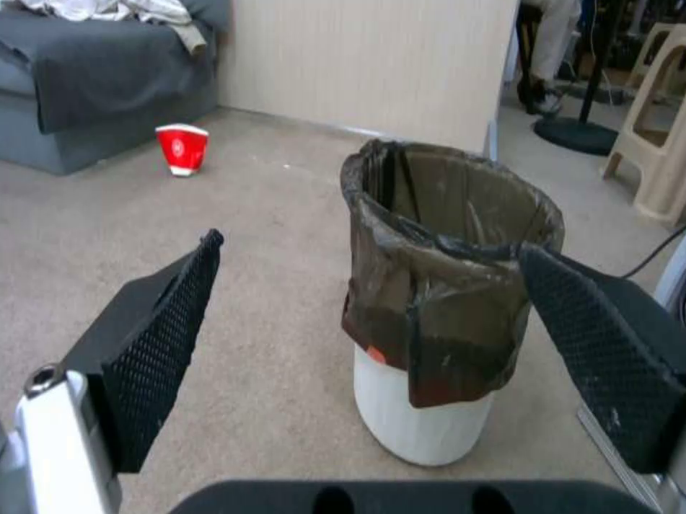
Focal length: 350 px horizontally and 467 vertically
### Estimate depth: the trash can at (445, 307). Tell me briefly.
It's about 13.5 in away.

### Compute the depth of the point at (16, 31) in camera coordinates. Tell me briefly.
About 34.7 in from the camera.

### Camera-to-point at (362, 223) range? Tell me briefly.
Around 14.5 in.

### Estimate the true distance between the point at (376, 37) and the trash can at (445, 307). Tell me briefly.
48.4 in

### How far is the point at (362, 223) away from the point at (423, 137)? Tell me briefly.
Somewhere around 46.6 in.

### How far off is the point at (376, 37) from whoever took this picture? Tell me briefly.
53.8 in or so.

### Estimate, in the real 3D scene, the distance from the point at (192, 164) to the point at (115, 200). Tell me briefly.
Estimated: 8.7 in.

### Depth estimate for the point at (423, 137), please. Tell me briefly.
Depth: 57.3 in.

